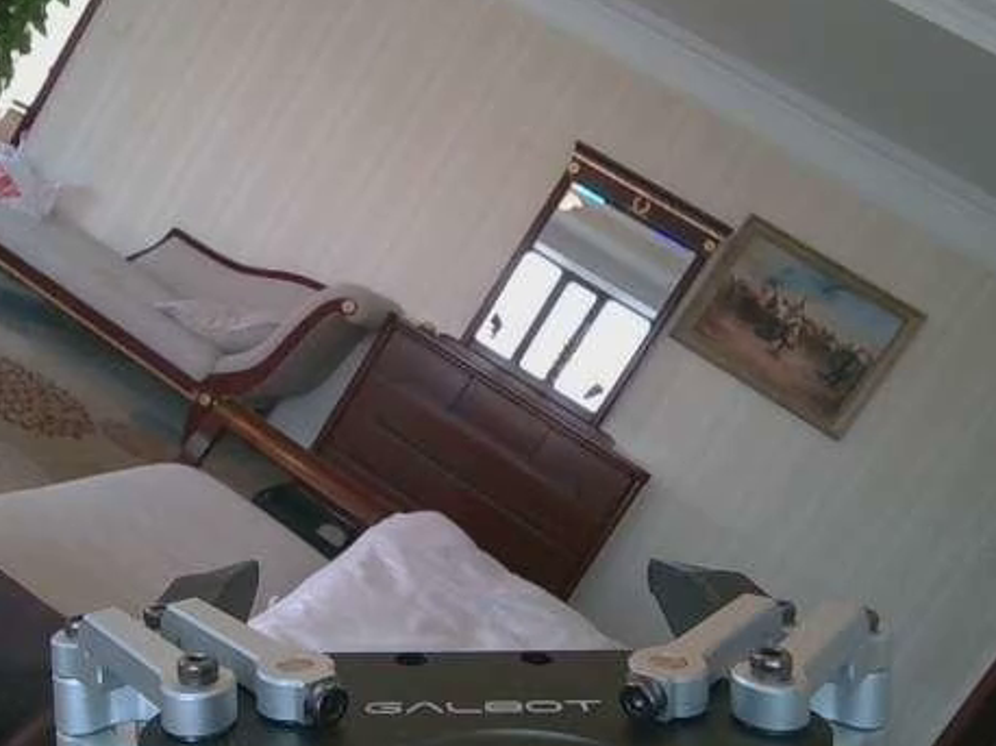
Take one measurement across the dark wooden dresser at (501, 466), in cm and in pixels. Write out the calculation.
True size ≈ 109.4 cm
Edge pixels: (355, 379), (609, 531)
Size in pixels = √((609 − 355)² + (531 − 379)²) = 296 px
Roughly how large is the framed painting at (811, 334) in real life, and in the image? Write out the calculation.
True size ≈ 78.1 cm
Edge pixels: (709, 272), (882, 378)
Size in pixels = √((882 − 709)² + (378 − 272)²) = 203 px
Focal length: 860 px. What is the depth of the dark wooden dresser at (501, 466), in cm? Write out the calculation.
Distance = focal length × true size / size in pixels = 860 × 109.4 / 296 = 317.9 cm
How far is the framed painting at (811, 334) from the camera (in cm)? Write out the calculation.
Distance = focal length × true size / size in pixels = 860 × 78.1 / 203 = 330.9 cm
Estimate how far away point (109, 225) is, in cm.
388.4
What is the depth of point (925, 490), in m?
3.315
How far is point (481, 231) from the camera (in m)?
3.625
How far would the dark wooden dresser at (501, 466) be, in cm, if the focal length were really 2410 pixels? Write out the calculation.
Distance = focal length × true size / size in pixels = 2410 × 109.4 / 296 = 890.7 cm
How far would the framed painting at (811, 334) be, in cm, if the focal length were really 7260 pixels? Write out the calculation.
Distance = focal length × true size / size in pixels = 7260 × 78.1 / 203 = 2793.1 cm
